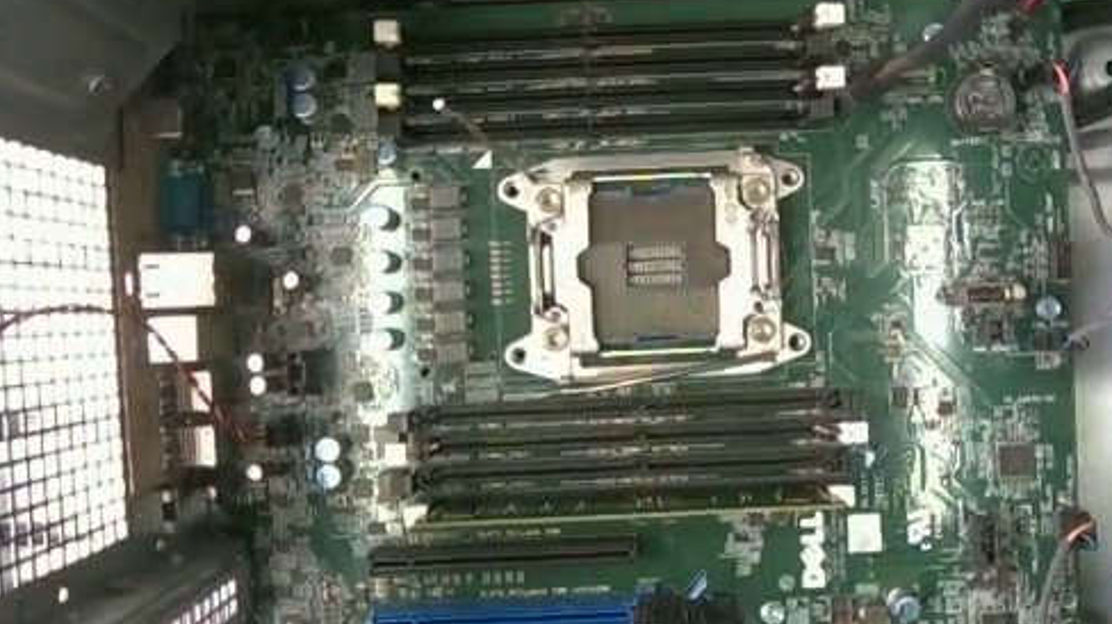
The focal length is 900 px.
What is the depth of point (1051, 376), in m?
0.310
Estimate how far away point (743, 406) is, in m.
0.306
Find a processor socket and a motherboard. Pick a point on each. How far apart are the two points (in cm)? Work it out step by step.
Processor socket: pixel (650, 247), depth ≈ 30.5 cm
Motherboard: pixel (616, 308), depth ≈ 30.5 cm
Offset in the image plane ≈ 2.4 cm
Depth offset = 30.5 − 30.5 = 0.0 cm
Straight-line distance = √(offset in the image plane² + depth offset²) = √(2.4² + 0.0²) = 2.4 cm
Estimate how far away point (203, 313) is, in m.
0.285
